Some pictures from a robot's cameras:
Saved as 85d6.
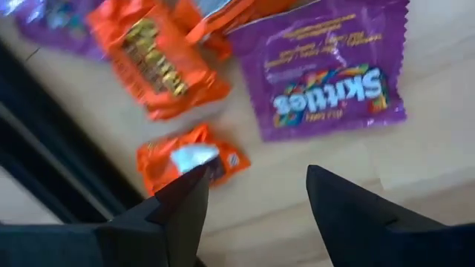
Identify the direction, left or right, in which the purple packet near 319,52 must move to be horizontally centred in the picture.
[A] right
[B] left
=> B
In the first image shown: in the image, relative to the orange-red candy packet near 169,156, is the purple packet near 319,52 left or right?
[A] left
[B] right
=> B
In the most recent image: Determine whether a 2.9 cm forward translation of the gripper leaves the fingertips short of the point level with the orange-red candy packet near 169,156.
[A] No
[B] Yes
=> B
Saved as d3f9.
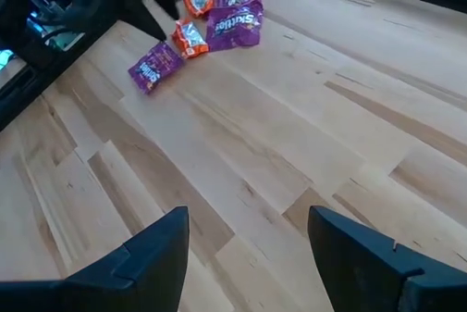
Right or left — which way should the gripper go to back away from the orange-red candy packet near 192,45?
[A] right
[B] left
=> A
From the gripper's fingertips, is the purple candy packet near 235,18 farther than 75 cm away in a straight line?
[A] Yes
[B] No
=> B
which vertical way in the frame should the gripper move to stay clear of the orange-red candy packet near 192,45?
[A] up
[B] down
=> B
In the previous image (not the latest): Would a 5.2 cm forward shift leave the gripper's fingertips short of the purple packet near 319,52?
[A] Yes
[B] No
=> B
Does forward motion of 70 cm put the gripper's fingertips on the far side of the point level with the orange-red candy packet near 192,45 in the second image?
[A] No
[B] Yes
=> B
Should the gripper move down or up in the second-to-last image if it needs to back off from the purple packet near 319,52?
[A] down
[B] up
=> A
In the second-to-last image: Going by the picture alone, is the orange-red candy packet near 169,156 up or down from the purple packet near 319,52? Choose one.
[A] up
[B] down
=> B
